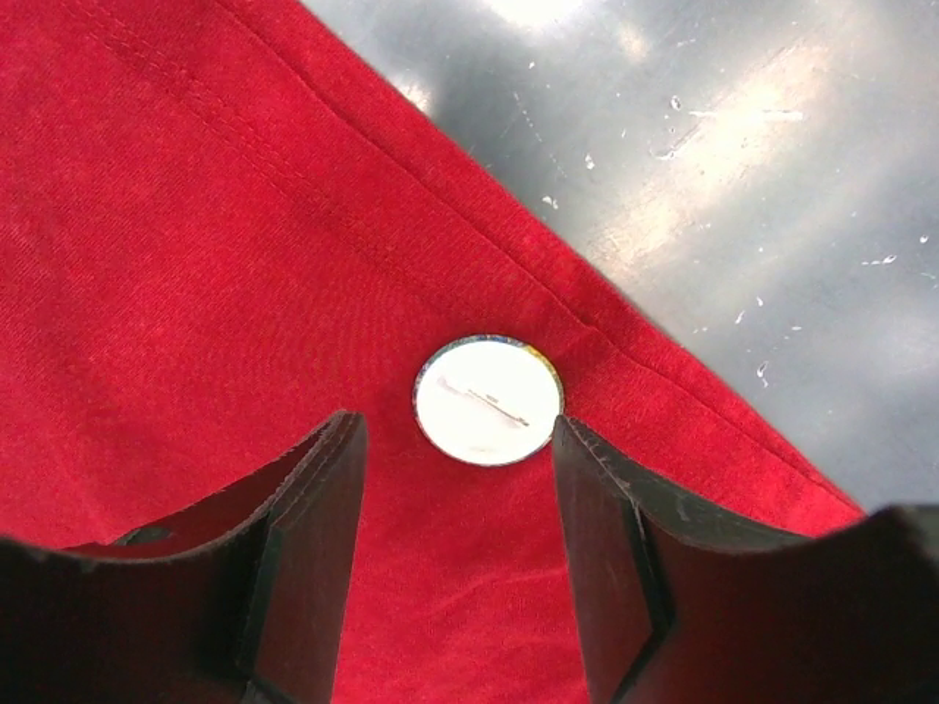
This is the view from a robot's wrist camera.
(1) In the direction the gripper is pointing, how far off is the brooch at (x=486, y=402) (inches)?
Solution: Close to 0.6 in.
